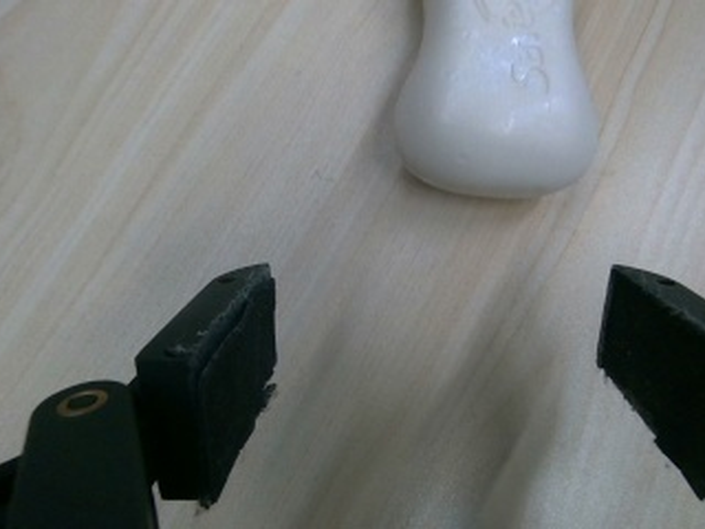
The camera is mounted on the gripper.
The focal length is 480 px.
[request] Roughly how far is the white soap bar at [496, 93] from pixel [324, 162] in the actual scene?
[reply] About 5.4 centimetres.
[request] Which is nearest the camera out of pixel [113, 441] and the white soap bar at [496, 93]?
[reply] Pixel [113, 441].
[request] Give me the depth of pixel [305, 294].
[reply] About 13.4 centimetres.
[request] So how far away from us is pixel [232, 375] in this picture?
[reply] About 7.7 centimetres.
